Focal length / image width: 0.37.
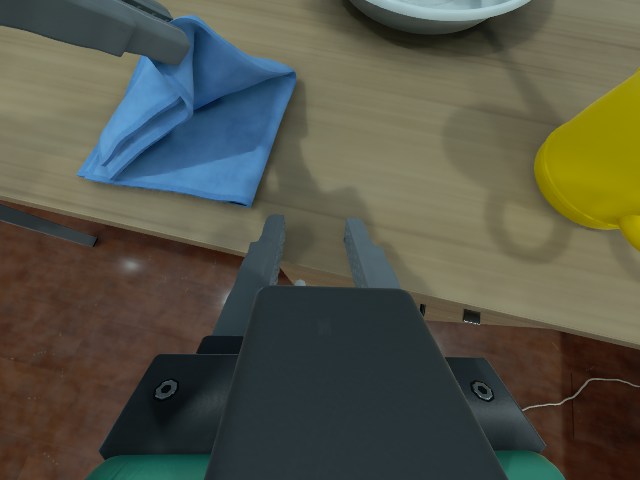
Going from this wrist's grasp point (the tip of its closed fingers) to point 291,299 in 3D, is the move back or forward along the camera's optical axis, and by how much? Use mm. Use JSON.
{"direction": "back", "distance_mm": 122}

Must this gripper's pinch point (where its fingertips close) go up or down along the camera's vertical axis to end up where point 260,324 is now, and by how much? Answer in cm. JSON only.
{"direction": "down", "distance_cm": 2.2}

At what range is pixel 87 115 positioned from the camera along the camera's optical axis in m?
0.239

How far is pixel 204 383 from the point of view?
0.054 meters

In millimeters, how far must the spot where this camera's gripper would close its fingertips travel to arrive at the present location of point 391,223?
78

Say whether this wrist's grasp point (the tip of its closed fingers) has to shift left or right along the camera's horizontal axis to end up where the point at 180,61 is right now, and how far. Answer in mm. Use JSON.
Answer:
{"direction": "left", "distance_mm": 78}

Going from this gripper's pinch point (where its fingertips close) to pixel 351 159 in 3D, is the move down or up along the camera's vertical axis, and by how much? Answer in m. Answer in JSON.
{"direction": "up", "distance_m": 0.064}

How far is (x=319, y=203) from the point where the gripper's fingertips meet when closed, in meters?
0.055

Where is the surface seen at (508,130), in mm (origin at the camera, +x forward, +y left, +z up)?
(242, -178, 103)

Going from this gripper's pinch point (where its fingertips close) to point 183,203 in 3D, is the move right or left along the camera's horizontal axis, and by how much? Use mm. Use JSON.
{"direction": "left", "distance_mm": 112}

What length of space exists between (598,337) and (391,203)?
0.193 metres

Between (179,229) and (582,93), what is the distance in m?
0.404

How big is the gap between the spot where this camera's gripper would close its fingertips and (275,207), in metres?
0.062

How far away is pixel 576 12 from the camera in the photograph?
0.939 feet

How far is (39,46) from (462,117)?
1.414 ft

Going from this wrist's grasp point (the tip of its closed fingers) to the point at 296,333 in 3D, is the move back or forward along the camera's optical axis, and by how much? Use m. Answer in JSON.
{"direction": "back", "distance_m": 0.129}

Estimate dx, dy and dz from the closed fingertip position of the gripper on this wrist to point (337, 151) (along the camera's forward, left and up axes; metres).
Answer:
(0.064, -0.019, 0.072)

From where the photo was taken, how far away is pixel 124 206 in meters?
0.215

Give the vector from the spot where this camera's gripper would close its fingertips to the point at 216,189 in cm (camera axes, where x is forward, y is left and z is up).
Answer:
(4.5, 8.3, 3.4)

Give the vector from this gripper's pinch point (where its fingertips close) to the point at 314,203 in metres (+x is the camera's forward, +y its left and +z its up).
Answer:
(0.050, 0.001, 0.023)
